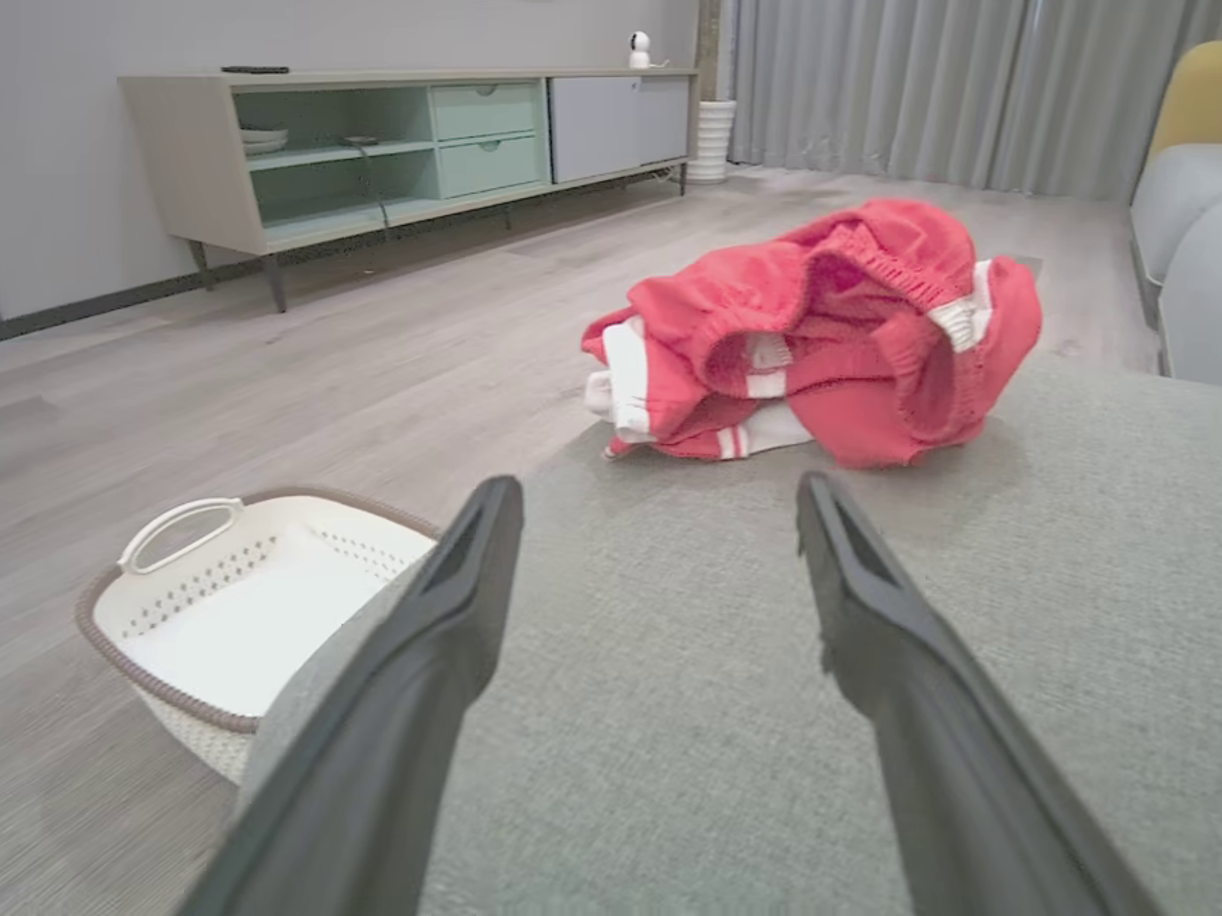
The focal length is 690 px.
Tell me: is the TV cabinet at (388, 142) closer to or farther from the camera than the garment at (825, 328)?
farther

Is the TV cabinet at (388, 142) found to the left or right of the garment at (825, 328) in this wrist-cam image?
left

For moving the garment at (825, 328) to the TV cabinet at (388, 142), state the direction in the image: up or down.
up

